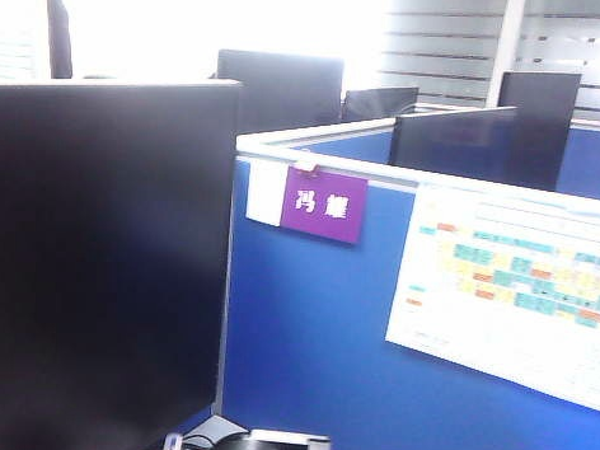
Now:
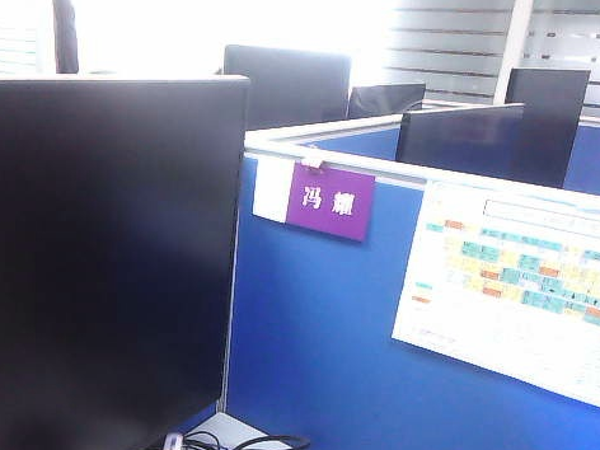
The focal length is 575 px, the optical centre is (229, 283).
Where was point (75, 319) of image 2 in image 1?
[70, 323]
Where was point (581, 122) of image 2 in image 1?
[572, 125]
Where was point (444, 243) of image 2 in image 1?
[436, 246]
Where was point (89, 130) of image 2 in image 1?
[84, 134]
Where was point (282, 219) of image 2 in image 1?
[276, 222]
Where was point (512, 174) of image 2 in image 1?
[504, 177]
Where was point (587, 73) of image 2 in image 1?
[578, 76]
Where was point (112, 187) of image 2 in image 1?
[107, 191]
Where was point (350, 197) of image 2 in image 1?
[343, 200]
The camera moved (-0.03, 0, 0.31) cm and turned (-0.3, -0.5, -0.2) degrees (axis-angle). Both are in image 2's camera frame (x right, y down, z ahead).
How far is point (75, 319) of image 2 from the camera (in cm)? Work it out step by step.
Match in image 1: (70, 323)
Lens distortion: small
Without the rotation = (70, 323) rotated by (0.3, 0.5, 0.2) degrees = (75, 319)
Parallax in x = 75 - 75 = 0 px, too small to triangulate
Depth ≈ 46.1 cm
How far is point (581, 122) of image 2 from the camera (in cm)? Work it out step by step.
Match in image 1: (572, 125)
Lens distortion: small
Without the rotation = (572, 125) rotated by (0.3, 0.5, 0.2) degrees = (580, 122)
Parallax in x = 580 - 581 = -1 px, too small to triangulate
Depth ≈ 163.0 cm
